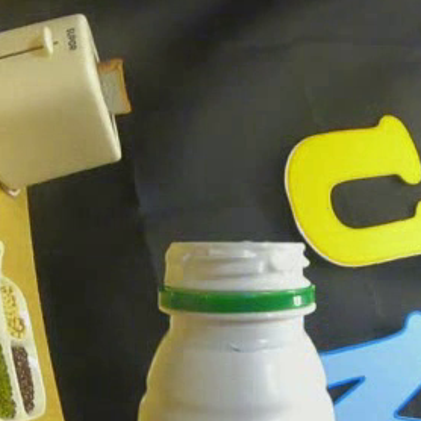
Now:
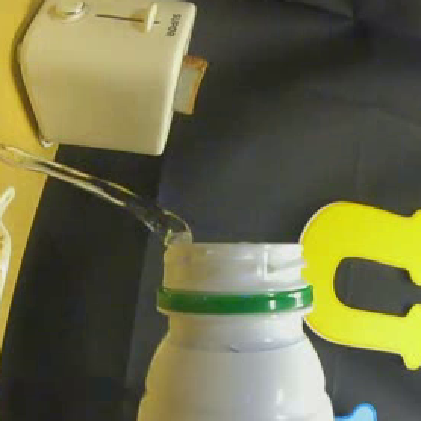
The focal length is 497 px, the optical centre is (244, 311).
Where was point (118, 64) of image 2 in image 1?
[39, 93]
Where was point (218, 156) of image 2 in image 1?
[177, 140]
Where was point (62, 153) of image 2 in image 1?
[32, 195]
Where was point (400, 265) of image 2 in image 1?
[388, 173]
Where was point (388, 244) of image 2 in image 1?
[368, 158]
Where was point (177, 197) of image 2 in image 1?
[157, 192]
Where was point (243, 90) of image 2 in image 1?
[170, 72]
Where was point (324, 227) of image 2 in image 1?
[303, 166]
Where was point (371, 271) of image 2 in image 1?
[364, 188]
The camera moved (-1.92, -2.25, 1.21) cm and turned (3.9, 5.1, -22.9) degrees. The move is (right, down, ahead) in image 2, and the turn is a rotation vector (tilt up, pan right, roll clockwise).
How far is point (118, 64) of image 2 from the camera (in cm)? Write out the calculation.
Same point in image 1: (39, 93)
Lens distortion: too large to triangulate
Estimated depth ≈ 54.6 cm
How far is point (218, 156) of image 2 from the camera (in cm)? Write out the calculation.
Same point in image 1: (177, 140)
Lens distortion: too large to triangulate
Estimated depth ≈ 103.3 cm
